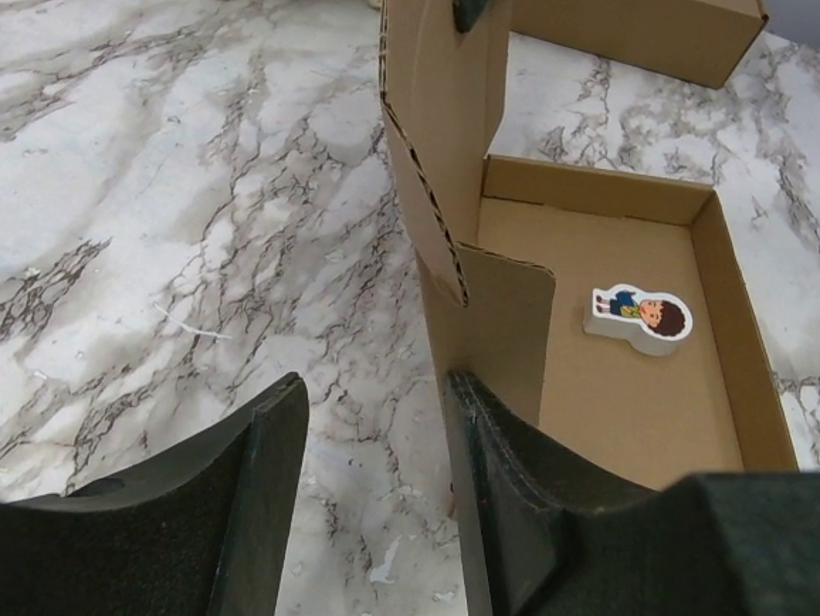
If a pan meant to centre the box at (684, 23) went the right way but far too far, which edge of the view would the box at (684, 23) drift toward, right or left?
left
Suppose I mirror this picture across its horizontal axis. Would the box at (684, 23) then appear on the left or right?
right
